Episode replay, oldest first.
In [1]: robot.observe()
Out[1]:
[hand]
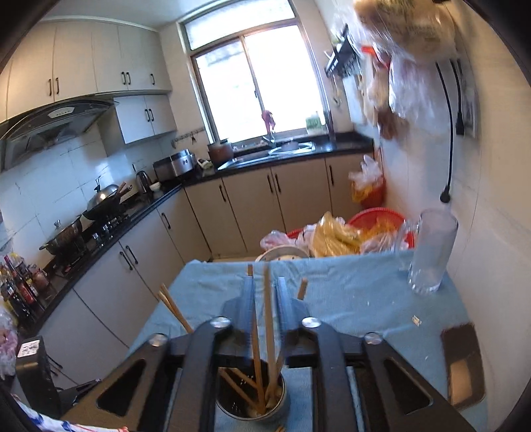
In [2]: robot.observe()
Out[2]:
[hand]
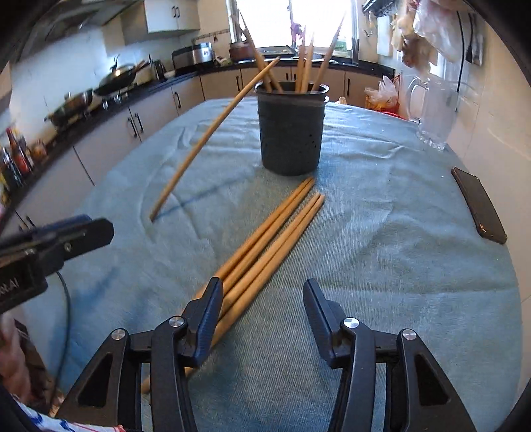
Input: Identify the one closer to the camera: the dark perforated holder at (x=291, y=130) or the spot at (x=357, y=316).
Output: The spot at (x=357, y=316) is closest.
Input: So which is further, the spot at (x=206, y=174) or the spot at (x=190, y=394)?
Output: The spot at (x=206, y=174) is further away.
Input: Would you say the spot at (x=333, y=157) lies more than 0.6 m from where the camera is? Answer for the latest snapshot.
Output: no
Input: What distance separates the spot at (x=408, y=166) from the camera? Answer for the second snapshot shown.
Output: Around 0.242 m.
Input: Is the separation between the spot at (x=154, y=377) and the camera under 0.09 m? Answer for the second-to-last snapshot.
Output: yes
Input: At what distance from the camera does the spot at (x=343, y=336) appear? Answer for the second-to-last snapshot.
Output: Approximately 0.070 m.
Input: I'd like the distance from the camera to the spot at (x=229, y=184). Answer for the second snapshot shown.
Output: The depth is 0.230 m.
